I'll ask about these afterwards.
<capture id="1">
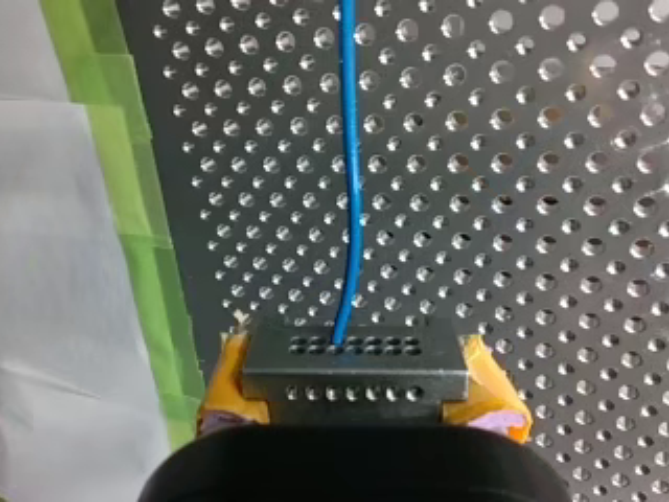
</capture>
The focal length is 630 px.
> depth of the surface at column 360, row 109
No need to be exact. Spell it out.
thirty centimetres
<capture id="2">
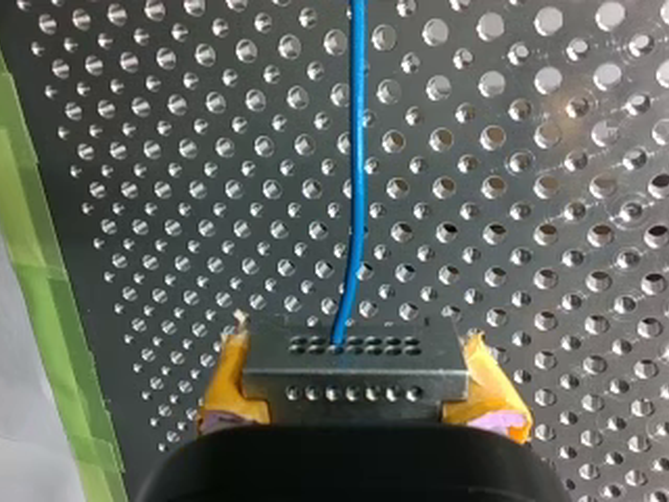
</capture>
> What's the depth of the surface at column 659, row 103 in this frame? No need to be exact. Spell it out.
twenty-two centimetres
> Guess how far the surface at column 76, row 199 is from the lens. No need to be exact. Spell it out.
thirty-four centimetres
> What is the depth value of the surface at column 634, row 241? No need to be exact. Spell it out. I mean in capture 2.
twenty-four centimetres
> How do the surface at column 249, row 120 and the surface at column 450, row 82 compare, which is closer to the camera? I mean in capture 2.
the surface at column 450, row 82
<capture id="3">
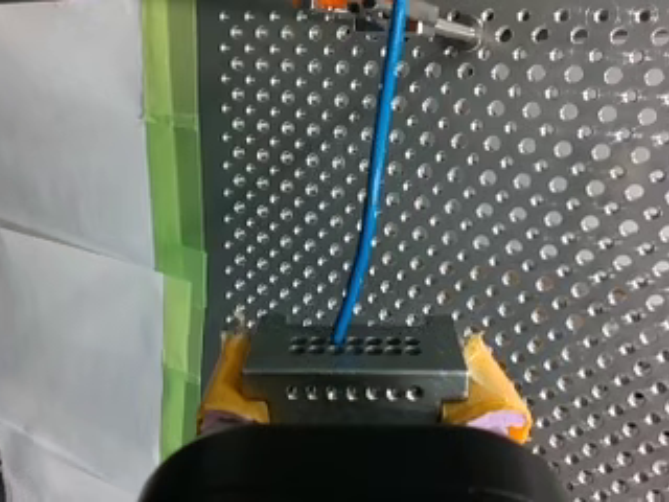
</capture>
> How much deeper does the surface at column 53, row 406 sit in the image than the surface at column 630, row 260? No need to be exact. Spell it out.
thirty centimetres
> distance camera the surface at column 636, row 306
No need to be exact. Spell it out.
thirty-six centimetres
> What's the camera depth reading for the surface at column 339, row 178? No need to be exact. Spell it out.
forty-two centimetres
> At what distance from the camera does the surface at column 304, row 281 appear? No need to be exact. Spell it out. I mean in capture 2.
thirty-one centimetres
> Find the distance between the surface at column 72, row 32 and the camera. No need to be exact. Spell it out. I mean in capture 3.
fifty centimetres
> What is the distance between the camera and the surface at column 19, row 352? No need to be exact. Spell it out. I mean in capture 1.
fifty-five centimetres
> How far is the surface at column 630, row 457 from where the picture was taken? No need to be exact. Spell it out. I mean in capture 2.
twenty-eight centimetres
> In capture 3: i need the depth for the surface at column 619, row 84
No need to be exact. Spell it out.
thirty-four centimetres
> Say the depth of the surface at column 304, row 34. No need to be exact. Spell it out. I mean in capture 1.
thirty centimetres
